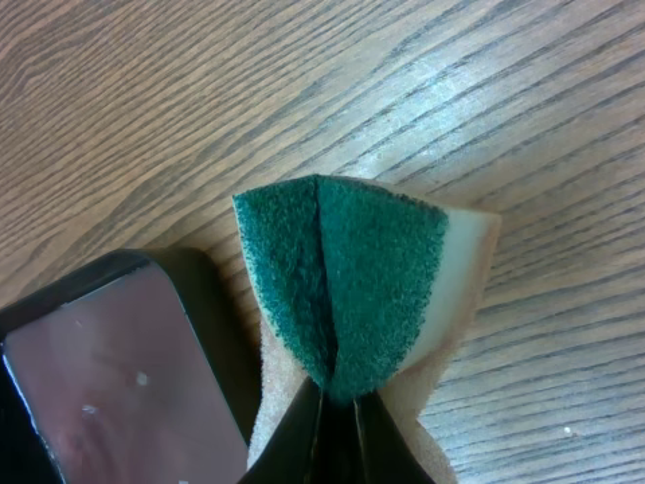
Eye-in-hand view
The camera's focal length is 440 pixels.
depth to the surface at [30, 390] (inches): 11.1
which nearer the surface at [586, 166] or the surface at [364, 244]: surface at [364, 244]
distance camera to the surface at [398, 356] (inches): 3.4
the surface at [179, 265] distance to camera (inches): 7.9
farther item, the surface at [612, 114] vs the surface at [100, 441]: surface at [100, 441]
